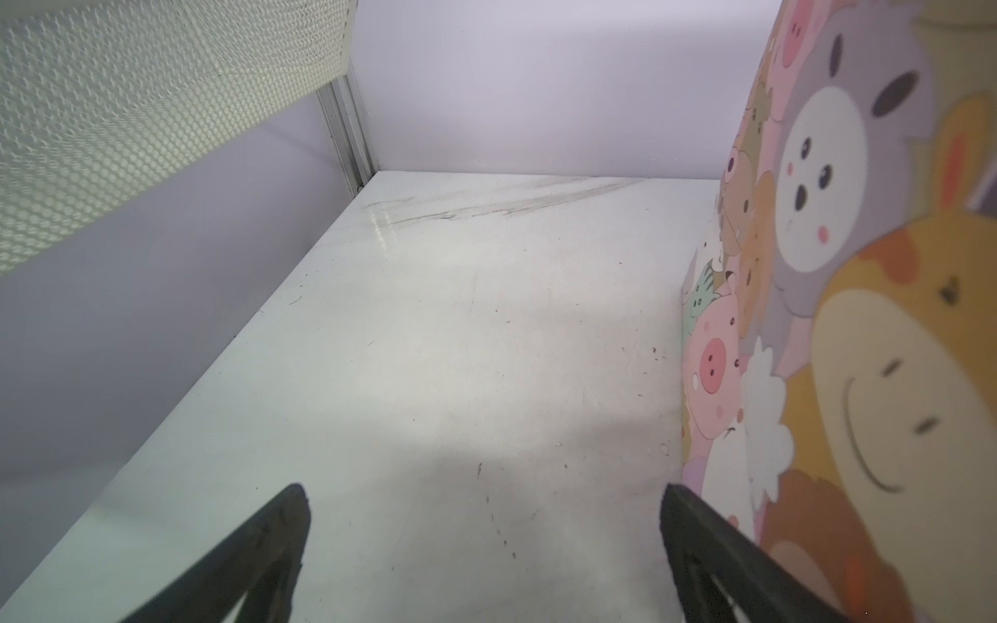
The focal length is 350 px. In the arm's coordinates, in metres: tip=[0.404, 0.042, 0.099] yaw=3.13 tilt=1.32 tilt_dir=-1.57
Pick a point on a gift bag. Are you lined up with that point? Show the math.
Gift bag: pixel (841, 270)
Spot straight below the gripper: (507, 584)
Error right in the picture ≈ 0.081 m
Error up in the picture ≈ 0.023 m
Picture right, in the arm's axes = (cos(yaw), sin(yaw)) = (cos(3.13), sin(3.13)) = (-1.000, 0.012)
Picture up, in the arm's axes = (-sin(yaw), cos(yaw)) = (-0.012, -1.000)
Move = error right * picture right + error up * picture up = 0.081 * (-1.000, 0.012) + 0.023 * (-0.012, -1.000) = (-0.081, -0.022) m
Goal = tip + move = (0.404, 0.042) + (-0.081, -0.022) = (0.323, 0.020) m
Length of the move = sqrt((-0.081)^2 + (-0.022)^2) = 0.084 m
Lined up (within 0.02 m)? 0.084 >= 0.02, so no
